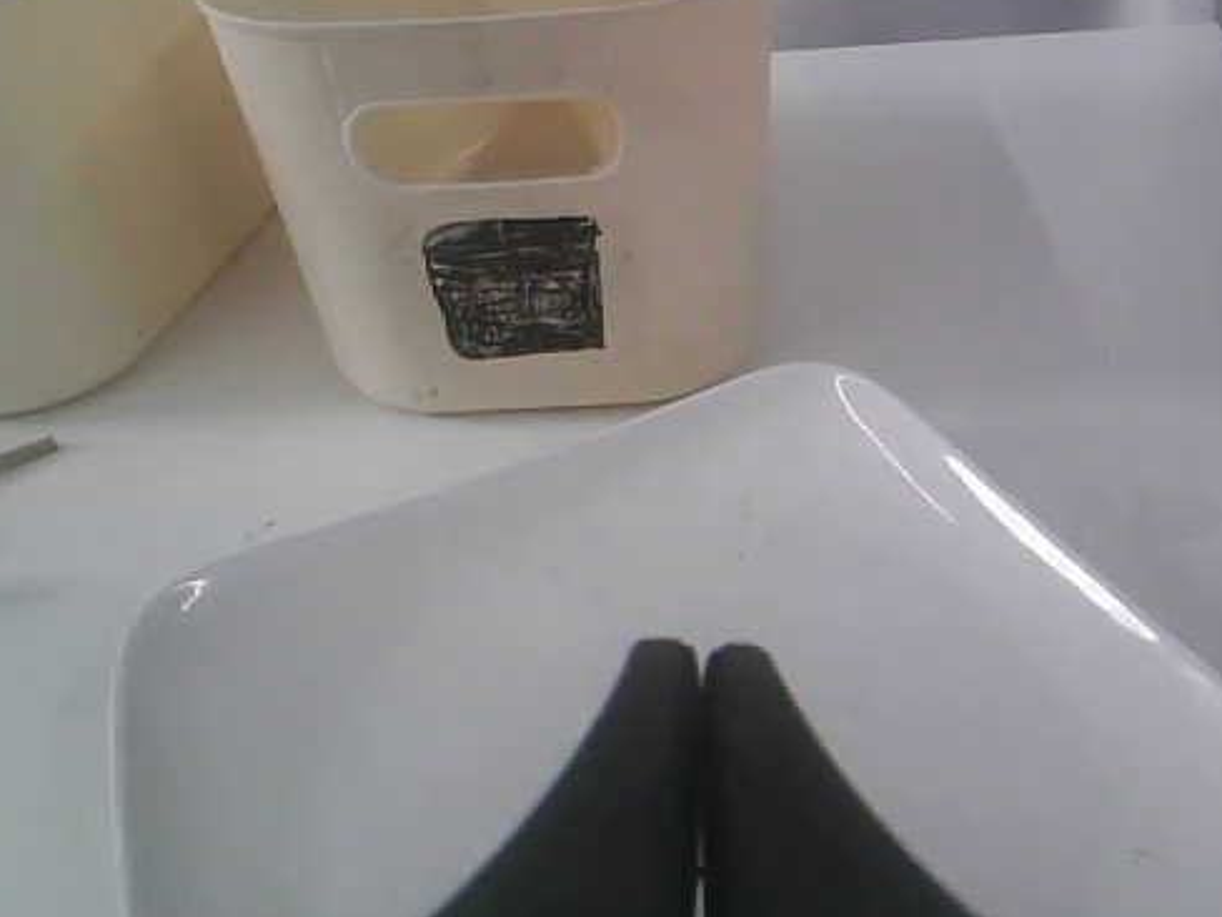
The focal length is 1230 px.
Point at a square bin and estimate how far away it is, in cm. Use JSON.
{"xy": [672, 219], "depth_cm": 36.5}
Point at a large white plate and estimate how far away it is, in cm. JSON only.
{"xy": [396, 675], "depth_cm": 33.1}
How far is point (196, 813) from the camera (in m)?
0.298
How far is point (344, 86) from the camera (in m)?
0.325
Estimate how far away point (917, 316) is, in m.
0.468
